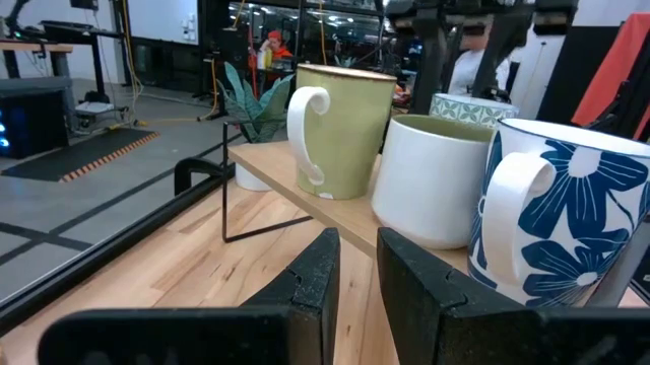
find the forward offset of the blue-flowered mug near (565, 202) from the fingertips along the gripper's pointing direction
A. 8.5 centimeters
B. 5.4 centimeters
B. 5.4 centimeters
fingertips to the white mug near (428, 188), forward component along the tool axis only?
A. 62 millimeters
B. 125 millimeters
B. 125 millimeters
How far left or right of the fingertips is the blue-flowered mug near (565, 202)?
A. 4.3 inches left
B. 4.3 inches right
B. 4.3 inches right
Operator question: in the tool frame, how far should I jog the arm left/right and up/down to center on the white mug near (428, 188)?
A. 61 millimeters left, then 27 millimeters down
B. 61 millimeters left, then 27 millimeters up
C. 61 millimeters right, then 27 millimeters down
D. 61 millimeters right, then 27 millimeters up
C. 61 millimeters right, then 27 millimeters down
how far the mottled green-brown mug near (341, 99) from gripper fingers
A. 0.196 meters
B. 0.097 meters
A. 0.196 meters
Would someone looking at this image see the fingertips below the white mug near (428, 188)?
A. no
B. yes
B. yes
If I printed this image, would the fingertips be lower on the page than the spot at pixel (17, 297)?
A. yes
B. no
B. no
